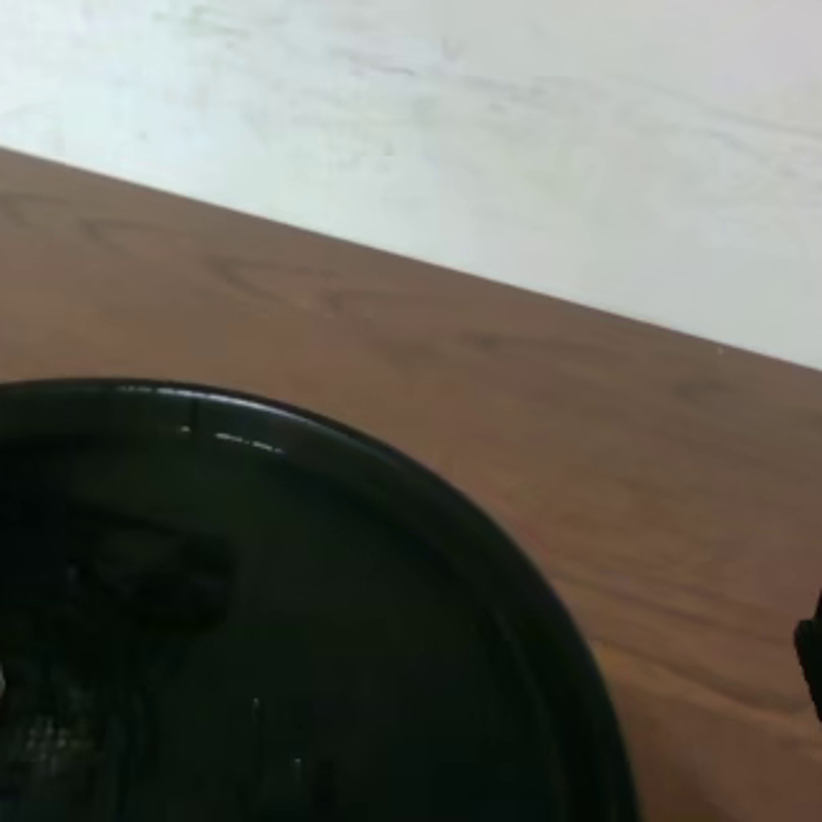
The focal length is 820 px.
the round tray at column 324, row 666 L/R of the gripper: left
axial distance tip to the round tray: 14.9 centimeters
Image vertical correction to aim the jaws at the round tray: down
